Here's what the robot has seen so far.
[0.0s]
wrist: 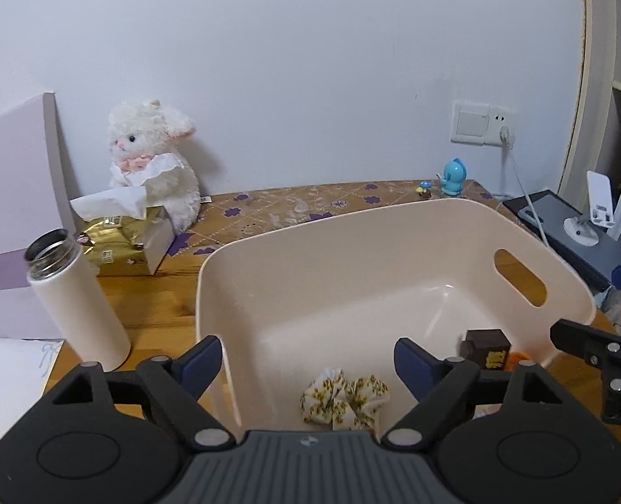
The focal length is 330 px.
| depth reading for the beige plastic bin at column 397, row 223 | 323 millimeters. |
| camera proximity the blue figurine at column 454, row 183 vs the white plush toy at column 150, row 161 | The white plush toy. |
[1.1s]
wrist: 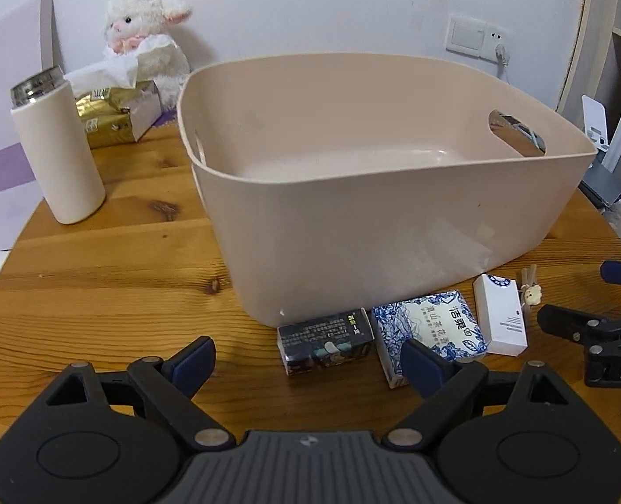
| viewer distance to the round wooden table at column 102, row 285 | 220 millimeters. |
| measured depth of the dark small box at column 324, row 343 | 171 millimeters. |
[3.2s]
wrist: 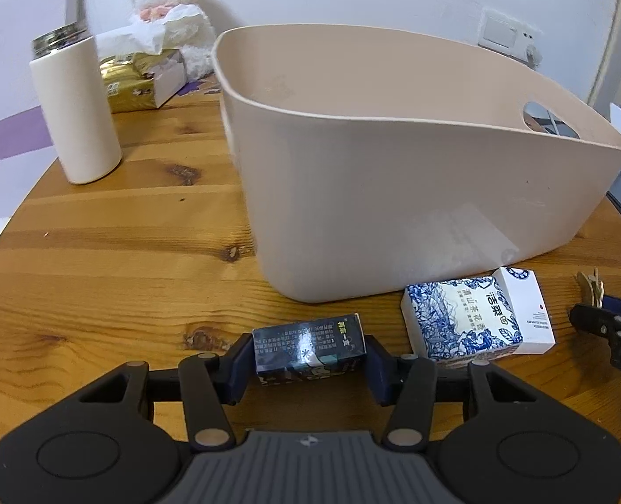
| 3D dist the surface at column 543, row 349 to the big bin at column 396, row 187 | 151 millimeters. |
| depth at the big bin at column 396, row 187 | 114 millimeters. |
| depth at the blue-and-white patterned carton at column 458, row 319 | 157 millimeters. |
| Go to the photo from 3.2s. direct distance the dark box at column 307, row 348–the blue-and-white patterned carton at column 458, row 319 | 83 millimeters. |
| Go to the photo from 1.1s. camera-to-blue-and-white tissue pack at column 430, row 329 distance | 179 millimeters. |
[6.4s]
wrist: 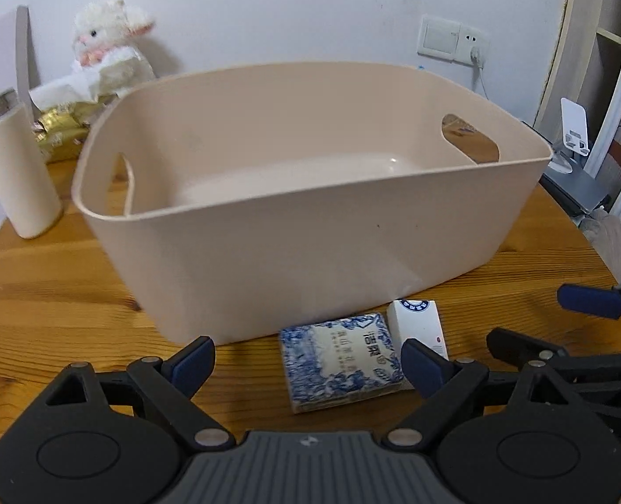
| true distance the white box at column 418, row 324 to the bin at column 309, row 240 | 107 millimeters. |
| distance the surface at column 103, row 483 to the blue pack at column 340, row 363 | 144 millimeters. |
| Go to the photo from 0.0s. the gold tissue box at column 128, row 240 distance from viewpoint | 414 millimeters. |
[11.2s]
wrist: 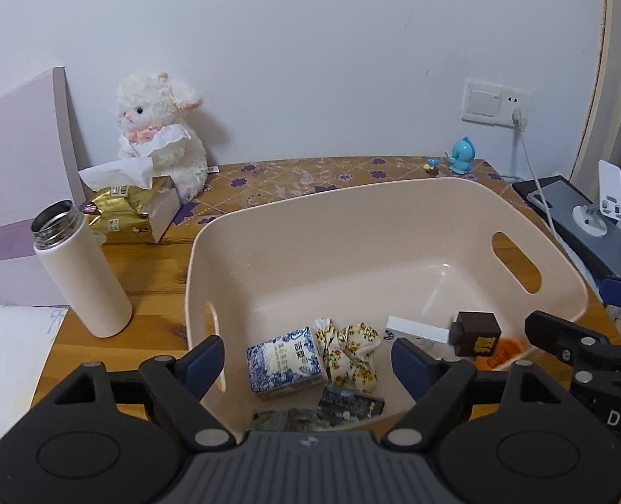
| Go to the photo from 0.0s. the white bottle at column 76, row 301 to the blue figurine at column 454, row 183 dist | 625 millimeters. |
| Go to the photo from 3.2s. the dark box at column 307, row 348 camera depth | 135 millimeters. |
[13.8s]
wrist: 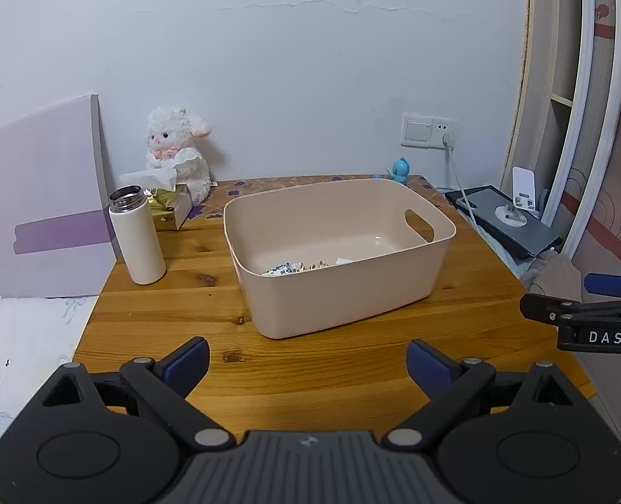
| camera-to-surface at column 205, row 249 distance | 572 millimeters. |
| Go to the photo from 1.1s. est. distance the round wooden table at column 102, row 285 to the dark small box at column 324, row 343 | 180 millimeters. |
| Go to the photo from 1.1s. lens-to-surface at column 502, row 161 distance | 127 millimeters. |
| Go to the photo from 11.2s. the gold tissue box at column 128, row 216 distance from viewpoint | 422 millimeters. |
